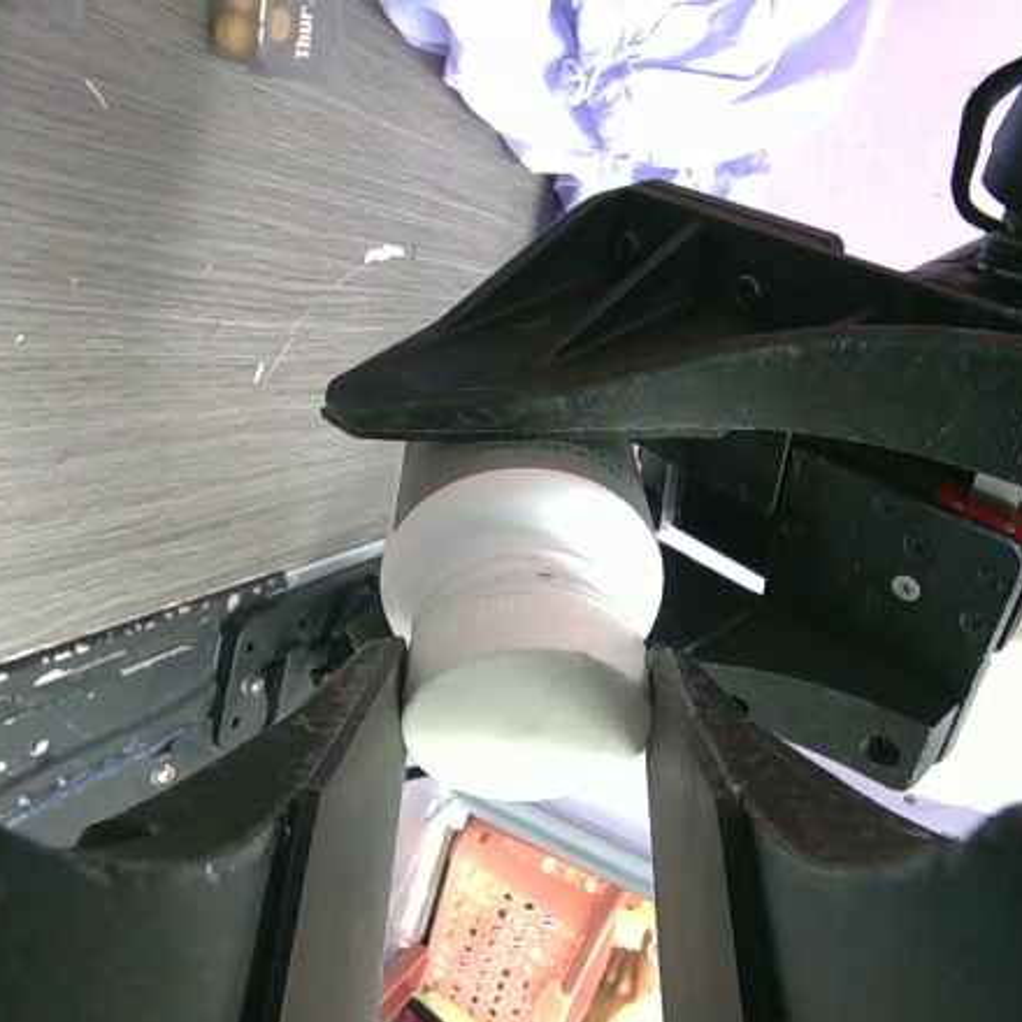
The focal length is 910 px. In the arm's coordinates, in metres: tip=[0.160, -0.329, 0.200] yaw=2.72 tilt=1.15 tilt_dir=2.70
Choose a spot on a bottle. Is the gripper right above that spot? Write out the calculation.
Bottle: pixel (523, 556)
Where the gripper would land: (392, 615)
Offset right in the image ≈ 0.009 m
Offset up in the image ≈ 0.016 m
Image right, in the arm's axes = (cos(yaw), sin(yaw)) = (cos(2.72), sin(2.72)) = (-0.912, 0.409)
Image up, in the arm's axes = (-sin(yaw), cos(yaw)) = (-0.409, -0.912)
Move = offset right × image right + offset up × image up = 0.009 × (-0.912, 0.409) + 0.016 × (-0.409, -0.912) = (-0.015, -0.011) m
Goal = tip + move = (0.160, -0.329) + (-0.015, -0.011) = (0.145, -0.340) m
Distance to move = √((-0.015)² + (-0.011)²) = 0.019 m
Lined up (within 0.02 m)? 0.019 < 0.02, so yes
